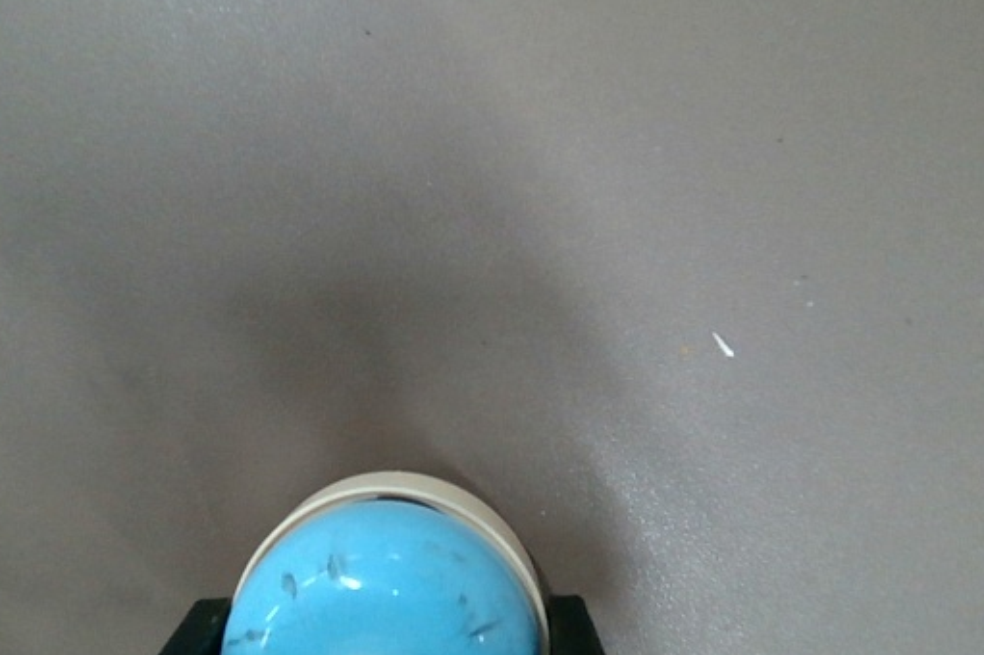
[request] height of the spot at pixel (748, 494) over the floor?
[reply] Roughly 0 mm
